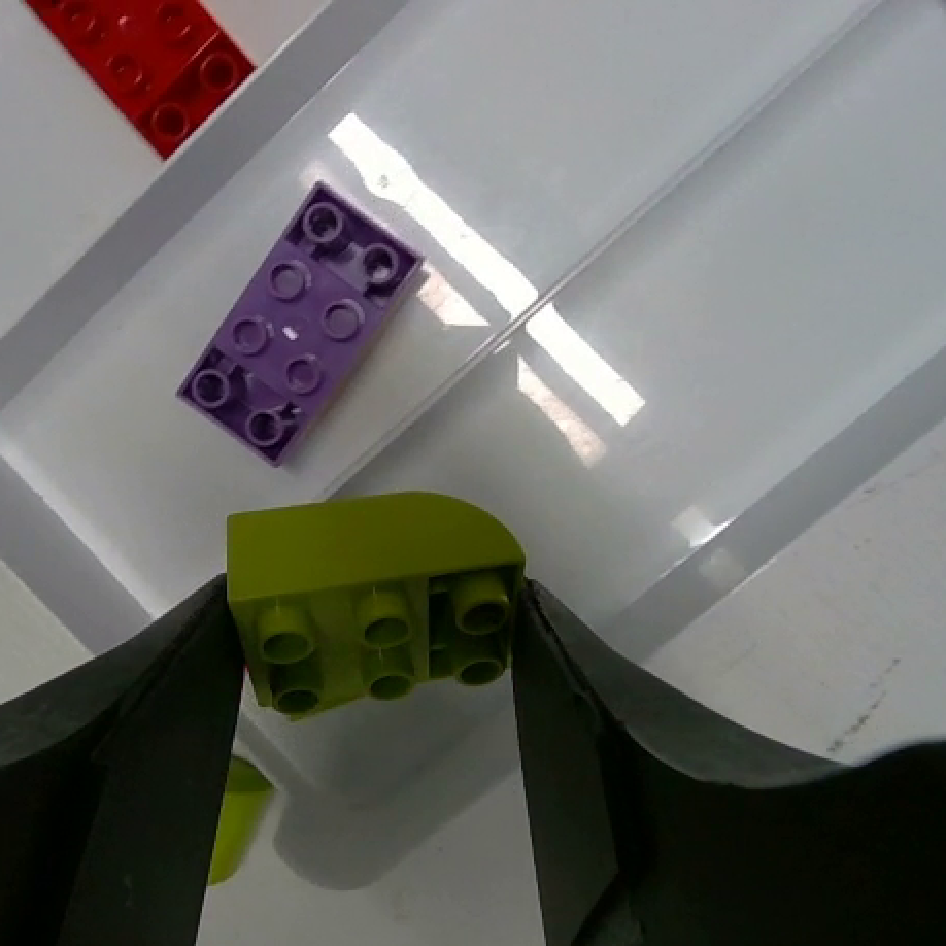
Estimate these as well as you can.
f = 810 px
Sideways distance, fingertips to the red lego at pixel (159, 56)?
Answer:
My estimate is 5.5 centimeters to the left.
how far forward must the claw go to be level with the purple brick at pixel (301, 324)
Answer:
Something like 7.6 centimeters.
Are my fingertips within 1 centimeter of the green lego at pixel (380, 596)? True or false?
Answer:
False
Which way should the end effector shift to line up with the purple brick at pixel (301, 324), left or right?
Answer:
From what I can see, left.
Is the red lego at pixel (159, 56) still farther away than 15 centimeters along the line the tool tip is pointing? True or false?
Answer:
False
